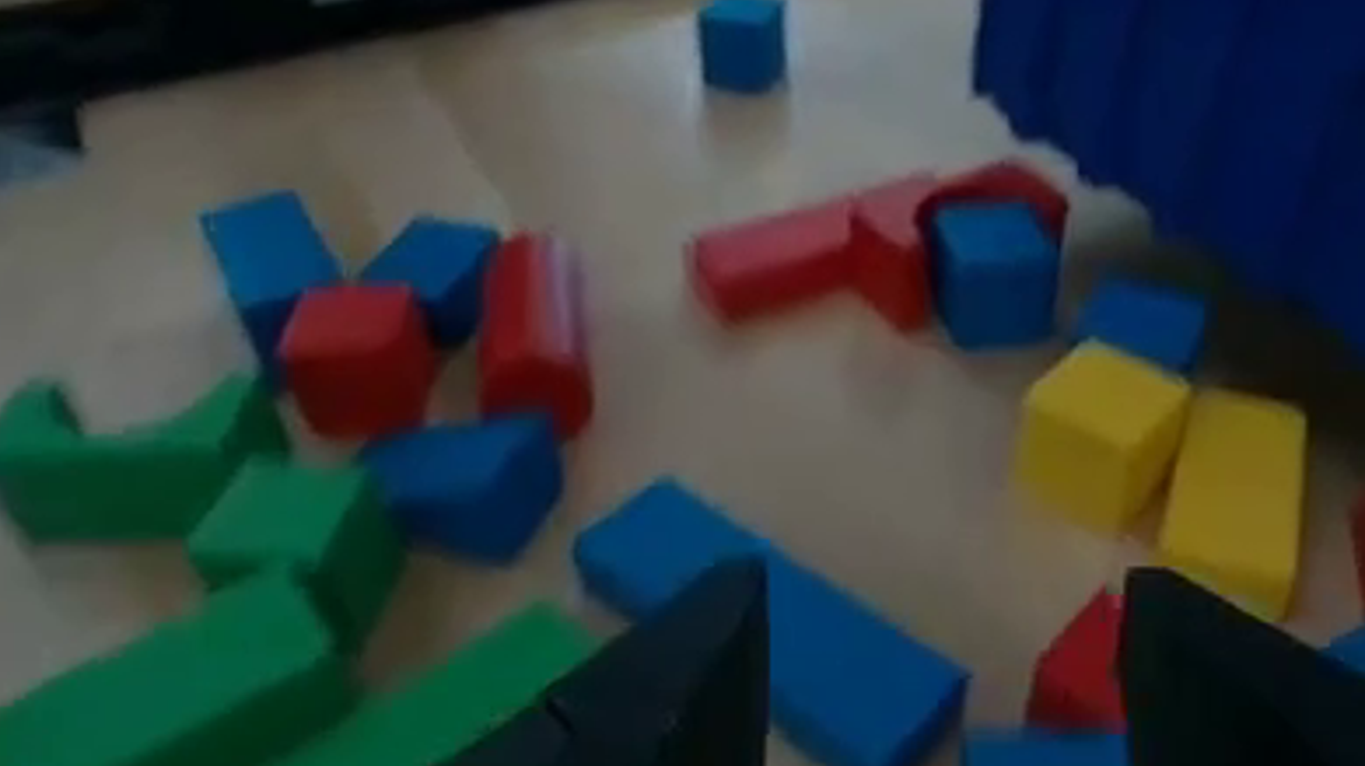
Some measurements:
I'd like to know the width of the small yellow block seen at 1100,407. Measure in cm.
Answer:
Around 3.8 centimetres
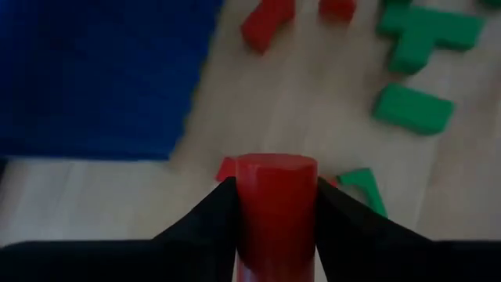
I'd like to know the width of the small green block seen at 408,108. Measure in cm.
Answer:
Around 3.6 centimetres
